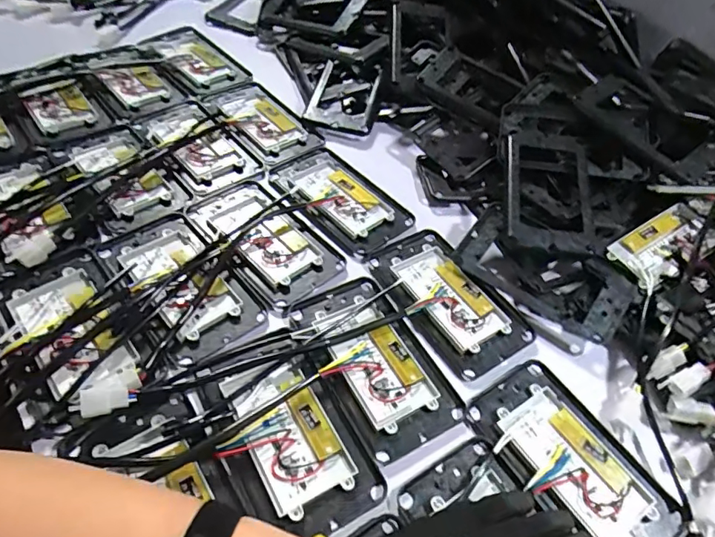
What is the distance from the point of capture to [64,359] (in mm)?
373

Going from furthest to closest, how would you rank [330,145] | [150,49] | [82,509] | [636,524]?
[150,49], [330,145], [636,524], [82,509]

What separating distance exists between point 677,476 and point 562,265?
22.0 cm

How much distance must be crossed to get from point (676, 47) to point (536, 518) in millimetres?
645

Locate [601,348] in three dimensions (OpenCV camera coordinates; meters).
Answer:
(0.222, 0.073, 0.450)

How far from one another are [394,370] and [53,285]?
0.957 ft

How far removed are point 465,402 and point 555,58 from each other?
497 millimetres

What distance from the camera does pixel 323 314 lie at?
0.433 meters

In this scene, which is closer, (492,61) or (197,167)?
(197,167)

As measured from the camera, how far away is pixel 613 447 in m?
0.392

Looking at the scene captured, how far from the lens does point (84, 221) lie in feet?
1.516

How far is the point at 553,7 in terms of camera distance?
0.669 m

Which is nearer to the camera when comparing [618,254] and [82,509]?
[82,509]

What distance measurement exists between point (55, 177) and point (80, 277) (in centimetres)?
13.1

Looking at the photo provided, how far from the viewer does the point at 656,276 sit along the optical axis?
1.578 ft

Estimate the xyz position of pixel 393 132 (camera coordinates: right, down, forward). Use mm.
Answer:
(46, -175, 636)

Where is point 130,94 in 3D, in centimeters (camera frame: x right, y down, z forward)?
(-27.2, -20.9, 59.3)

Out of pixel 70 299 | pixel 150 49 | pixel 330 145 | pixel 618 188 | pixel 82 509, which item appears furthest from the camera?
pixel 150 49

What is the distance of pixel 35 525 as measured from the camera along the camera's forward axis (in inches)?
8.78

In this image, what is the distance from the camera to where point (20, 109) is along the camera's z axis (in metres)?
0.542

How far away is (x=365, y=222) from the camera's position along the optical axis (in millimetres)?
515

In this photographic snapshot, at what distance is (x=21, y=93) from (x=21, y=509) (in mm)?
511

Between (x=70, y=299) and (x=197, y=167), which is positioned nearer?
(x=70, y=299)
